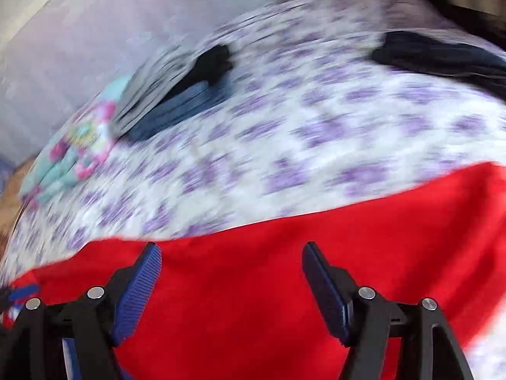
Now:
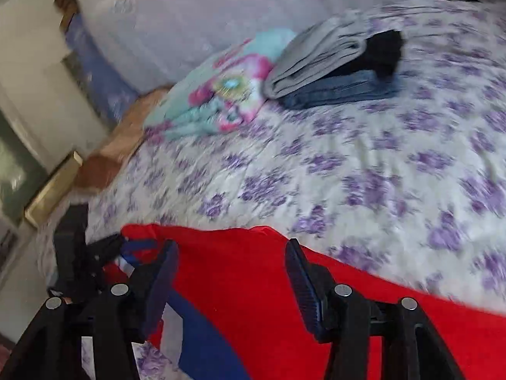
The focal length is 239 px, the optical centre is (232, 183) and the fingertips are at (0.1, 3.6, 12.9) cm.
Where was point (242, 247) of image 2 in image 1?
[91, 258]
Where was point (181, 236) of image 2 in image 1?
[52, 271]
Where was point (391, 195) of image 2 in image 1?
[226, 169]
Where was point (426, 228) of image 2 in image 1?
[262, 179]
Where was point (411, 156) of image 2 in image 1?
[239, 134]
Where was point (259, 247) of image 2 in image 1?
[105, 252]
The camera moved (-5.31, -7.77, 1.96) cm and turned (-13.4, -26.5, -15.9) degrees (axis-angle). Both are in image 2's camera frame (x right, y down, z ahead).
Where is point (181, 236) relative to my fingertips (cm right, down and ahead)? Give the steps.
Match in image 1: (52, 271)
Lens distortion: too large to triangulate
Estimated depth ≈ 33.4 cm
Right of the camera ≈ -7.3 cm
Down from the camera ≈ 7.7 cm
From the fingertips = (right, down, depth) − fingertips = (-7.3, 7.7, 33.4) − (0.1, 3.6, 12.9) = (-7.4, 4.1, 20.5) cm
Between the fingers? no
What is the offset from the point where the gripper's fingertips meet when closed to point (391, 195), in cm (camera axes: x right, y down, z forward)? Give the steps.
Match in image 1: (226, 169)
Lens distortion: large, but it mostly cancels out here
Corrected for the turn = (226, 169) rotated by (13.4, 26.5, 15.9) degrees = (359, 122)
Shift in y = 122 − 195 = -73 px
Pixels from centre = 122 − 183 = -61 px
Depth = (focal length × move down − pixels from centre × move ahead) / shift = (239 × (-7.77) − (-61) × 1.96) / (-73) = (-1857.03 − (-119.56)) / (-73) = -1737.47 / (-73) = 23.8 cm
Right of the camera ≈ 19.1 cm
Down from the camera ≈ 1.4 cm
From the fingertips = (right, down, depth) − fingertips = (19.1, 1.4, 23.8) − (0.1, 3.6, 12.9) = (19.0, -2.2, 10.9) cm
Between the fingers? no
